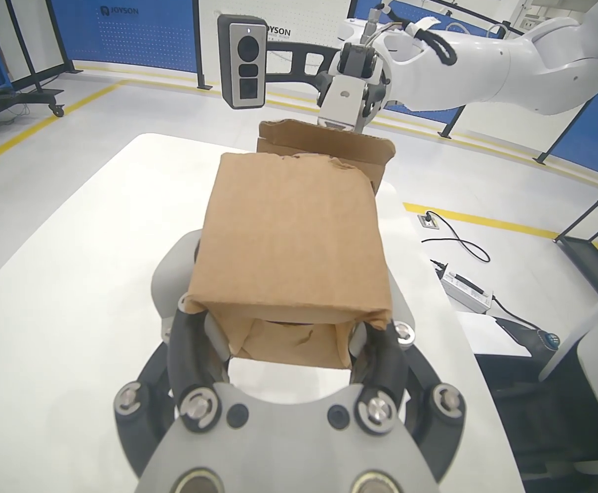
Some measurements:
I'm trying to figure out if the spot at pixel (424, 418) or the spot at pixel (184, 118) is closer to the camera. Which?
the spot at pixel (424, 418)
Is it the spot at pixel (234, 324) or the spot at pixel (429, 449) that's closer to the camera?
the spot at pixel (429, 449)
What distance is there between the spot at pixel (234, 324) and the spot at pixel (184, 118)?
~241.4 cm
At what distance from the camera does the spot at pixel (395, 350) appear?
~7.7 cm
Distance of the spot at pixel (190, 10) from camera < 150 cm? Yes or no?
no
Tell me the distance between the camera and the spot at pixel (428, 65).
~24.7 cm
